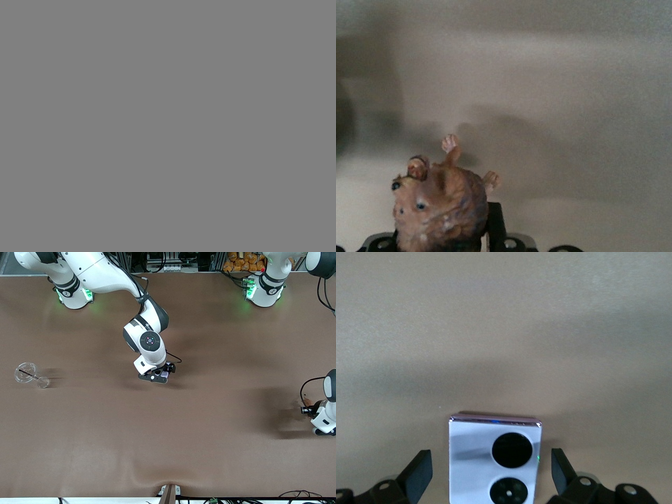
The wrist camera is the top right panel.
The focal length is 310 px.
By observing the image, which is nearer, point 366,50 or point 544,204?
point 366,50

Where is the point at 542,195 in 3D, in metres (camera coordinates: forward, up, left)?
(0.198, -0.044, -0.024)

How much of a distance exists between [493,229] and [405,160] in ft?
0.292

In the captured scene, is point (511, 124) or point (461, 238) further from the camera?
point (511, 124)

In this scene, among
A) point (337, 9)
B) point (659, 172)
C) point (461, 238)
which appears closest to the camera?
point (461, 238)

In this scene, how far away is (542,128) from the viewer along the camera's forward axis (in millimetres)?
181

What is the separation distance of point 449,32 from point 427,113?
0.164ft

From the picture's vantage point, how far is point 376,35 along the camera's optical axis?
16.5cm

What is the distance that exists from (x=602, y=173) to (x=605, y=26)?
8.4 cm

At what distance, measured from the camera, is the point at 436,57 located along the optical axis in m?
0.168

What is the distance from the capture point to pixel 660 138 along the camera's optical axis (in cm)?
17.9

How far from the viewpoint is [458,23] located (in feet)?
0.527

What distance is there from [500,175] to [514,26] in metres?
0.090

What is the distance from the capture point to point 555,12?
156 millimetres

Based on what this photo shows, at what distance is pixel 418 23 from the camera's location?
0.162 m

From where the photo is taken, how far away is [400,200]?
10.4cm

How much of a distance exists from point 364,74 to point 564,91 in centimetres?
11.8

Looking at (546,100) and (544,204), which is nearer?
(546,100)

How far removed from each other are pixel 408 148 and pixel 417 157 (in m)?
0.090

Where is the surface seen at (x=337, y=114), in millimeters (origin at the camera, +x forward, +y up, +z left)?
(186, 7, 106)

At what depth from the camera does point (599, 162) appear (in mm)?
186

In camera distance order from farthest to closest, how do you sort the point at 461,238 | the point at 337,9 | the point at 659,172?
1. the point at 659,172
2. the point at 337,9
3. the point at 461,238

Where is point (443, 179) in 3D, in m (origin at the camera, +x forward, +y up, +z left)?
(0.109, -0.019, 0.022)
